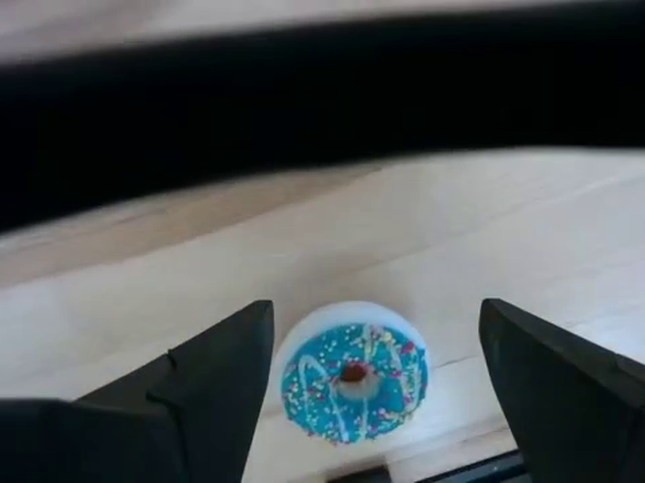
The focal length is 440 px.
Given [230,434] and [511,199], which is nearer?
[230,434]

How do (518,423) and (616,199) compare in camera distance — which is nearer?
(518,423)

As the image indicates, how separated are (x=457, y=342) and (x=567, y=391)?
71 mm

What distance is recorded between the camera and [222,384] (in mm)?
73

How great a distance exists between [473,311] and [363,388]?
0.140ft

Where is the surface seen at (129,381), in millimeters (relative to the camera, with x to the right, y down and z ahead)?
(-29, 21, 65)

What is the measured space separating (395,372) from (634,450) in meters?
0.070

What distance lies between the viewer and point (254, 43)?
0.352 ft

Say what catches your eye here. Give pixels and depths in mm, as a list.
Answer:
- blue sprinkled donut (355,383): 126 mm

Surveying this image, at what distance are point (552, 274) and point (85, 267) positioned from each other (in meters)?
0.141

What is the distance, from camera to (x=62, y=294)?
134mm

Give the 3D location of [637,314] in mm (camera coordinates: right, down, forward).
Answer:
(103, 24, 137)

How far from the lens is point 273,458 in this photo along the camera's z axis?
0.160 m

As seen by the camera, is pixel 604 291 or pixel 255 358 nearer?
pixel 255 358

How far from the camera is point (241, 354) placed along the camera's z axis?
8.1 cm

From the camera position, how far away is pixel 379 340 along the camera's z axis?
0.118 m

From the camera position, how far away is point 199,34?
0.106 metres

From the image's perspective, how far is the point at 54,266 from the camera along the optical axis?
130 millimetres
